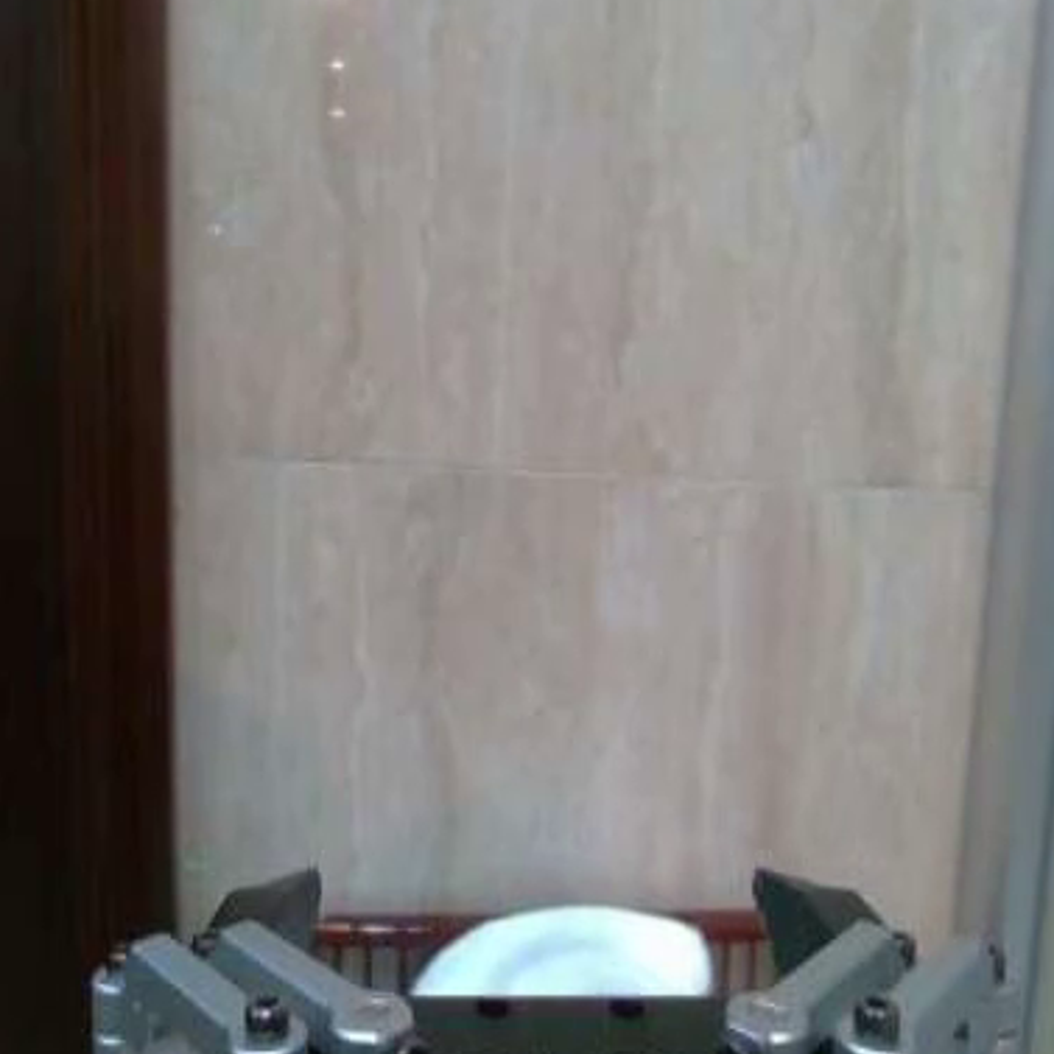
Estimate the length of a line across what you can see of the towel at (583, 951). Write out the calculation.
Physical span ≈ 15.3 cm
Opposite edges: (437, 951), (708, 951)
Span in pixels = 708 - 437 = 271 px
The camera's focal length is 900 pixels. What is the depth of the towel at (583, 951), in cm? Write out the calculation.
Depth = focal length · physical span / span in pixels = 900 · 15.3 / 271 = 50.8 cm
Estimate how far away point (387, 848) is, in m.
0.522
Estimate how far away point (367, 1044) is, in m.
0.120
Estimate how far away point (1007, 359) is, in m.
0.546
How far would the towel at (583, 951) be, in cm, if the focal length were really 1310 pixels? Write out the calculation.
Depth = focal length · physical span / span in pixels = 1310 · 15.3 / 271 = 74.0 cm
